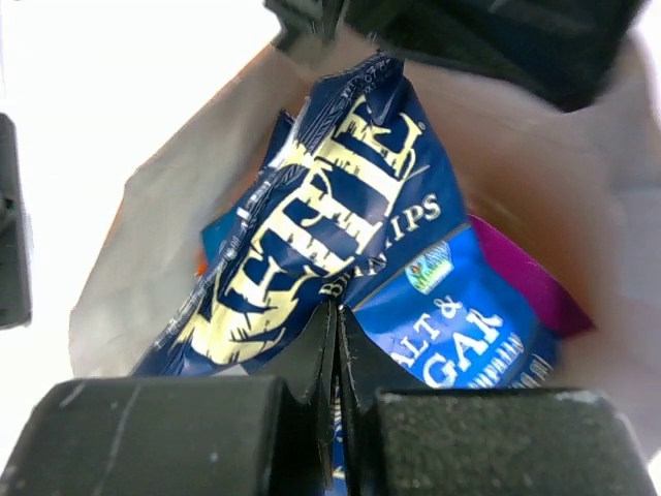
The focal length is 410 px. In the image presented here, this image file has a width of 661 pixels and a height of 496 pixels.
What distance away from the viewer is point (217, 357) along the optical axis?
128 mm

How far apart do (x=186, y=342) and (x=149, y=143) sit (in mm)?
332

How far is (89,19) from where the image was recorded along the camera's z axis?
434mm

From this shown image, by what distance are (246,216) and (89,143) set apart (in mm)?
350

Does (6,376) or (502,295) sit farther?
(6,376)

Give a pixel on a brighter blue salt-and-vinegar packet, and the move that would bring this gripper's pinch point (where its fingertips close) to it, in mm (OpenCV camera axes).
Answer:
(465, 320), offset (53, 9, 15)

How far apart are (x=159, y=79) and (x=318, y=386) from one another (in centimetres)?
44.7

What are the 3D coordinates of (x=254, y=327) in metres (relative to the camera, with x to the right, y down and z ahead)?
(-0.027, 0.023, 0.129)

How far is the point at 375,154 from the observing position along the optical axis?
13.7 cm

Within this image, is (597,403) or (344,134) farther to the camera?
(344,134)

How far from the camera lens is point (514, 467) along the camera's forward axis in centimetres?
3.0

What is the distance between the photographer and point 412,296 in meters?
0.159

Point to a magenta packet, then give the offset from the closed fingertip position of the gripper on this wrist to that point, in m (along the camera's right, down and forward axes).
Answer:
(527, 279), offset (0.093, -0.006, 0.047)

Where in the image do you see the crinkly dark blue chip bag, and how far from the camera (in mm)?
(310, 238), 131 mm

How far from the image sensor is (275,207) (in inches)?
5.16

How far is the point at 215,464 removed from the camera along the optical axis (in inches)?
1.19

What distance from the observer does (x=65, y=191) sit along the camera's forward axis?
0.369 m

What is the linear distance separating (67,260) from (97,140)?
0.405 ft

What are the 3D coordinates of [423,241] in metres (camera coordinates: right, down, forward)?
(0.033, -0.005, 0.156)

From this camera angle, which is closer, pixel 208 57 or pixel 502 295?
pixel 502 295
